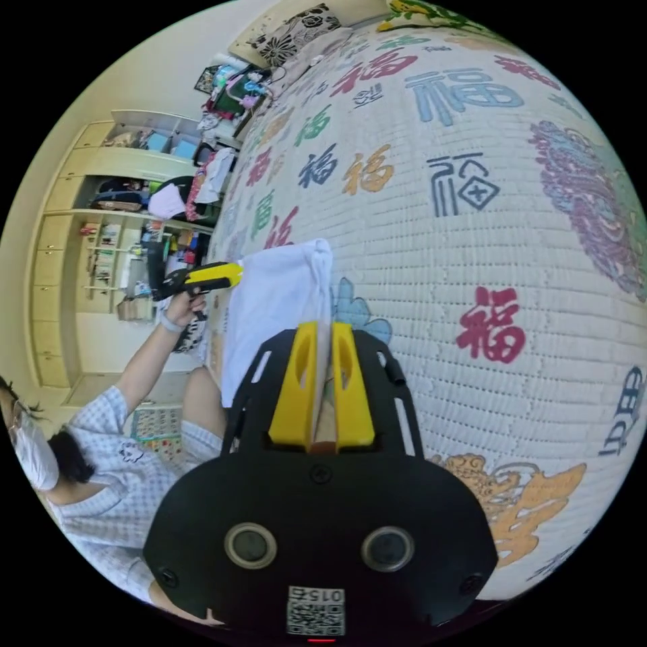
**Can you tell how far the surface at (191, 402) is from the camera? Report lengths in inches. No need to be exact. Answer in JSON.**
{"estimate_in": 24}

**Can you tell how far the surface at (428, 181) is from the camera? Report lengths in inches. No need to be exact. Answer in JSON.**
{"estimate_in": 5}

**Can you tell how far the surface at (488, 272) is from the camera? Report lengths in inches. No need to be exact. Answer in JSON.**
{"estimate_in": 4}

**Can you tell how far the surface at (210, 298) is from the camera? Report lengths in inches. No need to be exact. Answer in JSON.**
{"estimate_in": 27}

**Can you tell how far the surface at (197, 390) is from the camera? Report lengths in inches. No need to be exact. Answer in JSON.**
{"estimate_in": 25}

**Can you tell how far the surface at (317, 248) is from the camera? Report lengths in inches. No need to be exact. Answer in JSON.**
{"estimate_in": 8}

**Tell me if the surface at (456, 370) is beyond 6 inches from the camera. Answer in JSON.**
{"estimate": false}

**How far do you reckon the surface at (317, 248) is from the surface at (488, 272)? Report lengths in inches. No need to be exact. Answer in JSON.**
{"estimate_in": 7}

